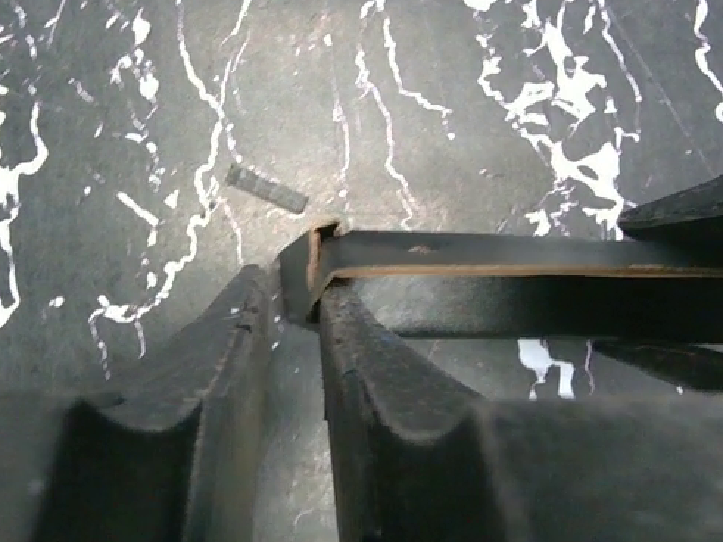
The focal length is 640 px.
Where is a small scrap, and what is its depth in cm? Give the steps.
Pixel: (246, 181)
Endpoints: (229, 172), (305, 207)
Size in pixels = √((305 - 229)² + (207 - 172)²) = 84 px
Real size ≈ 3.0 cm
Distance from the camera = focal length × real size / size in pixels = 640 × 3.0 / 84 = 22.9 cm
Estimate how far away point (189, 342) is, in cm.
10.0
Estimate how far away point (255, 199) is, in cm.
22.9
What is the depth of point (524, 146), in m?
0.244
